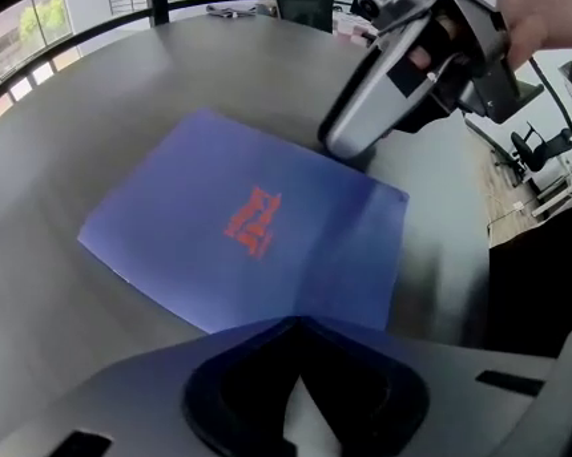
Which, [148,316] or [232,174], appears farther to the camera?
[232,174]

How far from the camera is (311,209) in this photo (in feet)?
0.460

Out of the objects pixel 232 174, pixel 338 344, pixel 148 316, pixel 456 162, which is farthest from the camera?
pixel 456 162

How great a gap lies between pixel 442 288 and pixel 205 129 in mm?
244

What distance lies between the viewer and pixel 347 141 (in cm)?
12.3

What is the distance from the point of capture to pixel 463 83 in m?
0.094

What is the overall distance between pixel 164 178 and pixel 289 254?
11.0 cm

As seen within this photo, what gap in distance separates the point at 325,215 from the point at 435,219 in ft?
0.371

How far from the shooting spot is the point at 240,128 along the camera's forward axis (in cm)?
16.4

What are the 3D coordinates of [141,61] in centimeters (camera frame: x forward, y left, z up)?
(23.3, 24.6, 27.2)

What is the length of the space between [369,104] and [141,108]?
239mm

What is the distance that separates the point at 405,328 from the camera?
12.1 cm

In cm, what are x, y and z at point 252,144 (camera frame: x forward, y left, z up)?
(15.8, 2.9, 7.0)

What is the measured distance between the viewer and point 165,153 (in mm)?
149

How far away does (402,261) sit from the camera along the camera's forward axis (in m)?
0.140

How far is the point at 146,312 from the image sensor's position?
0.109 m

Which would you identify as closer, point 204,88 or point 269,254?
point 269,254

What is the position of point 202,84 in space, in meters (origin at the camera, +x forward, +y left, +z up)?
(0.210, 0.107, 0.180)

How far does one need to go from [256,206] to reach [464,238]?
0.197 metres

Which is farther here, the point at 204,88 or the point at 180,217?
the point at 204,88

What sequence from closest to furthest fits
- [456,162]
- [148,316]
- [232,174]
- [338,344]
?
[338,344]
[148,316]
[232,174]
[456,162]

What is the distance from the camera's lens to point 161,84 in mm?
205

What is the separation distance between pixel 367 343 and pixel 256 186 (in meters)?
0.118
